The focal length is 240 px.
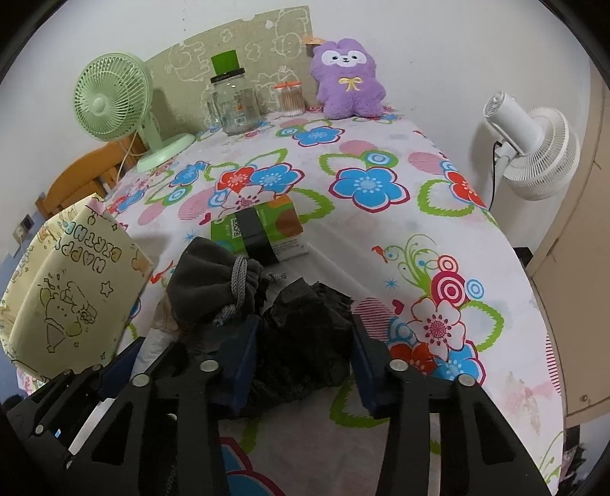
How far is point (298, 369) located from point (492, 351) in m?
0.12

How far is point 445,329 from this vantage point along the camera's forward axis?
0.12 m

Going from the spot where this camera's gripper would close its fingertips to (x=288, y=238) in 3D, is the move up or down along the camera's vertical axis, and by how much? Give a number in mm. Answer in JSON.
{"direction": "up", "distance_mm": 53}

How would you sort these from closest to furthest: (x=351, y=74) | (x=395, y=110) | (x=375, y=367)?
(x=375, y=367)
(x=351, y=74)
(x=395, y=110)

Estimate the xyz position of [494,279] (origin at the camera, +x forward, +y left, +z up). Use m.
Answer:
(0.133, -0.144, -0.014)

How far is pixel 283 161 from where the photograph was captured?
29.3 cm

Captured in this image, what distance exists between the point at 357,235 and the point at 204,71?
0.59 metres

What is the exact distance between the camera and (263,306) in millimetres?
153

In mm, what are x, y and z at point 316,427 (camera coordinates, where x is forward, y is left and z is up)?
(101, -7, -87)

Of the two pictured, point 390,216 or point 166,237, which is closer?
point 390,216

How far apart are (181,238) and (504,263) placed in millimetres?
306

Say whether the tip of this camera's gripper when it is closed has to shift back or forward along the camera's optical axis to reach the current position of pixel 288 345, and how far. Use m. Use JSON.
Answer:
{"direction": "back", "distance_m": 0.026}

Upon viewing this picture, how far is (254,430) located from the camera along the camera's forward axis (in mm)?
103

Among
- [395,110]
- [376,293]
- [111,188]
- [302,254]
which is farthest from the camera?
[111,188]

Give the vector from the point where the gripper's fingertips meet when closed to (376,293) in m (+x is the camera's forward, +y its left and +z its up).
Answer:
(0.018, -0.047, 0.015)

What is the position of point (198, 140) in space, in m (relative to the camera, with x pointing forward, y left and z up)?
(0.480, 0.258, 0.296)

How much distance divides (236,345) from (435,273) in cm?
13.7

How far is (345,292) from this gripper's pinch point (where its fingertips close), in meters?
0.04

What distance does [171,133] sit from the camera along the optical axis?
1.756 feet

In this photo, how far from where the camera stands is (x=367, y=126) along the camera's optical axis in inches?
13.53

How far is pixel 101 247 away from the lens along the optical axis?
0.14 m

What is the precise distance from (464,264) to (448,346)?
68 mm

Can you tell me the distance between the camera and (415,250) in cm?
16.3

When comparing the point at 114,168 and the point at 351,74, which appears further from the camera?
the point at 114,168

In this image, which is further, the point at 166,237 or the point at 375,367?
the point at 166,237

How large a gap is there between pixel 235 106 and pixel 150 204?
253 millimetres

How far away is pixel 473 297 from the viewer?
12.9 cm
